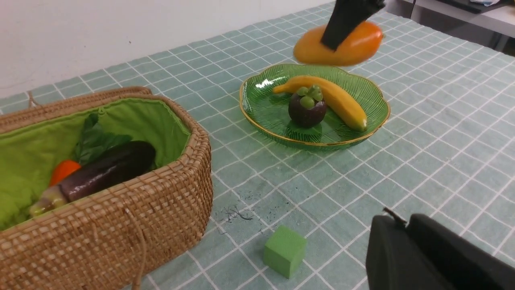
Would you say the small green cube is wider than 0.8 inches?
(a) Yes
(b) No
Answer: a
